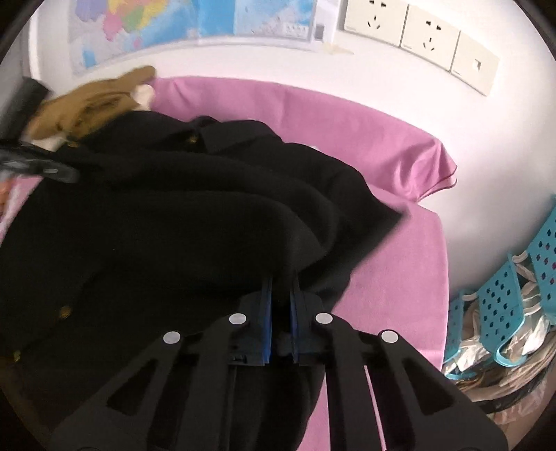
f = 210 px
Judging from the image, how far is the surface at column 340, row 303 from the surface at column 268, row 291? 8.9 centimeters
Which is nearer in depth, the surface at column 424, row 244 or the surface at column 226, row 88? the surface at column 424, row 244
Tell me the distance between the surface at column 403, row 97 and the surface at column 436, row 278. 26.0 centimeters
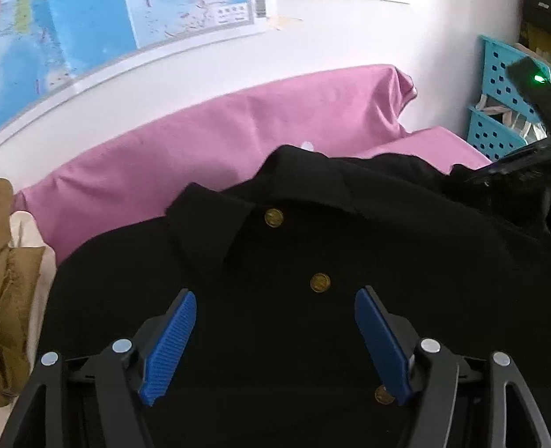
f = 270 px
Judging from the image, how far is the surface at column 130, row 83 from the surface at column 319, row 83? 24.6 centimeters
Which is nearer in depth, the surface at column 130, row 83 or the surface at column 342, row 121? the surface at column 130, row 83
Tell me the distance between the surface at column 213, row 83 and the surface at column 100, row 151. 15.5 centimeters
